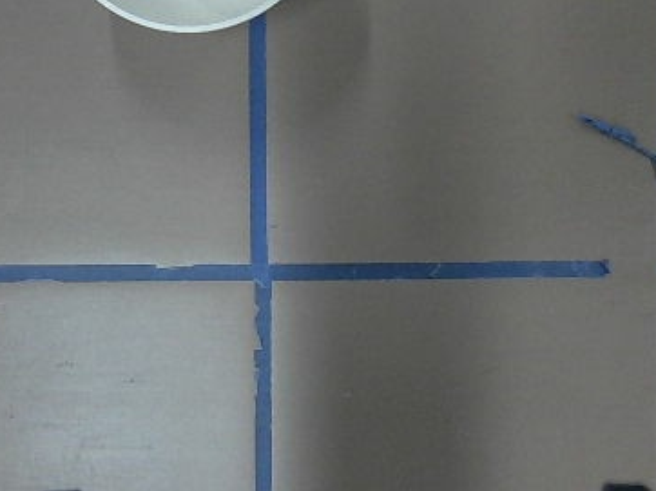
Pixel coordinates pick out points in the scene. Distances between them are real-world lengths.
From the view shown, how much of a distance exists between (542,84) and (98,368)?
315mm

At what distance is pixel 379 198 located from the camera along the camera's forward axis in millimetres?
504

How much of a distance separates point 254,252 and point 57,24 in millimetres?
181

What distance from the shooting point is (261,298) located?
50.5 cm

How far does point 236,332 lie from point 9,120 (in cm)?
18.6

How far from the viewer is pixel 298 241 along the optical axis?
0.503 meters

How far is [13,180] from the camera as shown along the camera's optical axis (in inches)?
19.38

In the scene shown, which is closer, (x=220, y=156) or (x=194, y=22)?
(x=194, y=22)

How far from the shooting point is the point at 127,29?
0.490 meters

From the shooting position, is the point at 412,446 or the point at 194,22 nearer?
the point at 194,22

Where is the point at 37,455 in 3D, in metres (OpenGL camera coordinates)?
(-0.176, -0.127, -0.503)

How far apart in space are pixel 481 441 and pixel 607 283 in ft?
0.396

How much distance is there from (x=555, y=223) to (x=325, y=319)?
148mm

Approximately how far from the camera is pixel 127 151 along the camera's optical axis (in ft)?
1.623

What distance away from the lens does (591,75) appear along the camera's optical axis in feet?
1.661

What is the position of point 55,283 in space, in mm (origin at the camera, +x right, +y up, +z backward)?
(-164, -23, -497)

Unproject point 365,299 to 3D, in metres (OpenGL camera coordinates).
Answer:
(0.022, -0.032, -0.508)

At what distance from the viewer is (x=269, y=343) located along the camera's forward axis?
507mm

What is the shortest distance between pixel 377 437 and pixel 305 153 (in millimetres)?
176

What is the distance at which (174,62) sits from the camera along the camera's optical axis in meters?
0.493

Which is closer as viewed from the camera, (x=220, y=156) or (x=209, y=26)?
(x=209, y=26)
